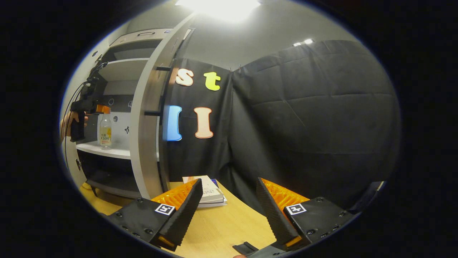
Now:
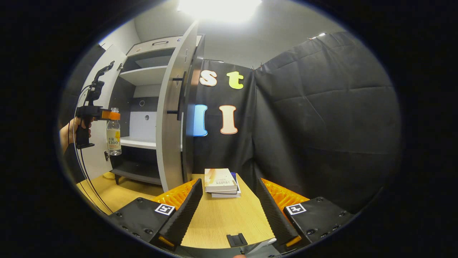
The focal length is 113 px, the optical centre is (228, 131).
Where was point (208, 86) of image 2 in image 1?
[184, 86]
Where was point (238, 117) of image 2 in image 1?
[214, 120]
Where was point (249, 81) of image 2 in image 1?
[226, 83]
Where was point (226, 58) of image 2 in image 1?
[204, 58]
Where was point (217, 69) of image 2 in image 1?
[194, 68]
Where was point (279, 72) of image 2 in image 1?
[259, 75]
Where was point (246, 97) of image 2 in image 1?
[222, 99]
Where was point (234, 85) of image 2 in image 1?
[211, 86]
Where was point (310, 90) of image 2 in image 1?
[292, 95]
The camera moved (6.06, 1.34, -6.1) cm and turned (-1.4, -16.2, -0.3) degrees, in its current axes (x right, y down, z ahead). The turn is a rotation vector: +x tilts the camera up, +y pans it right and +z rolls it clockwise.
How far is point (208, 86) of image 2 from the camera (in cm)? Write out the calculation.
Match in image 1: (184, 86)
Lens distortion: too large to triangulate
Depth by eye ≈ 99.3 cm
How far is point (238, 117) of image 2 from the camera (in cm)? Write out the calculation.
Match in image 1: (214, 120)
Lens distortion: small
Without the rotation = (214, 120) rotated by (1.4, 16.2, 0.3) degrees = (246, 117)
Parallax in x = 246 - 238 = 8 px, too small to triangulate
Depth by eye ≈ 109.3 cm
